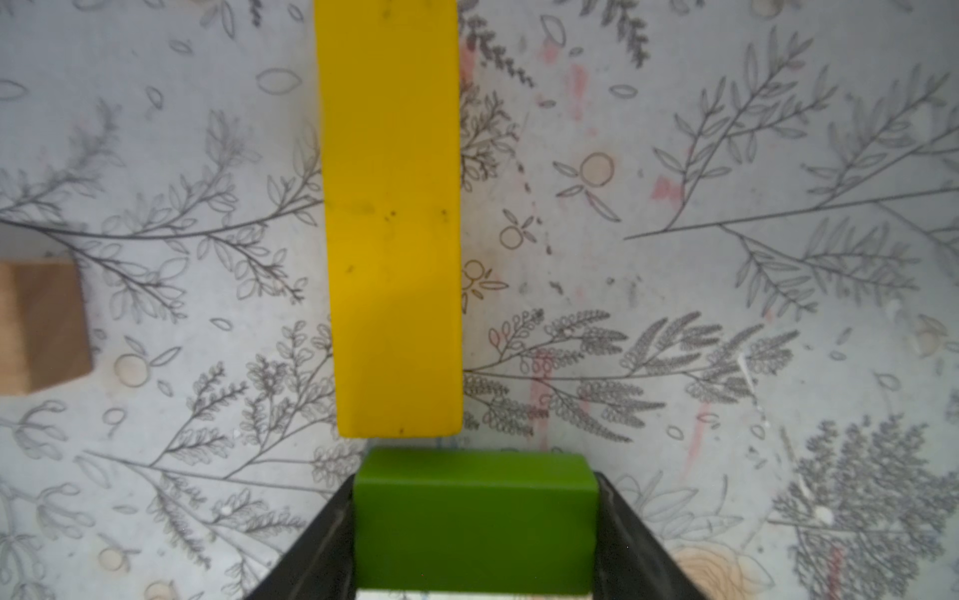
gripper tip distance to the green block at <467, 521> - 0.014 m.
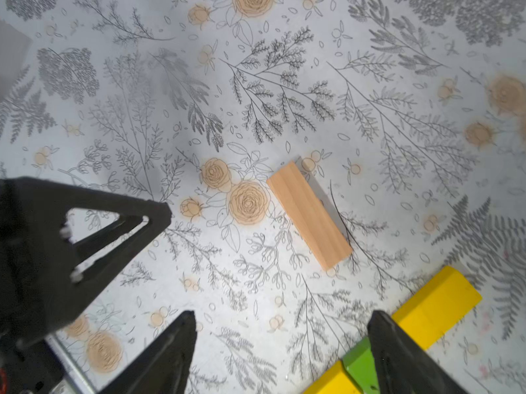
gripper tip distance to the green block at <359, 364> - 0.137 m.
